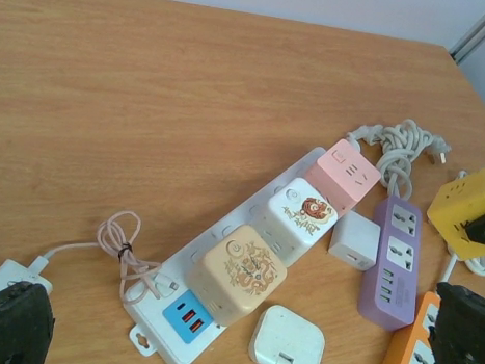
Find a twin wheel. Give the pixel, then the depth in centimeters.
Not in frame.
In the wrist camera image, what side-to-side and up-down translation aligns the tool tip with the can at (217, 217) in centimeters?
Not in view.
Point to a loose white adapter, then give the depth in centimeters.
(287, 345), 37.0 cm
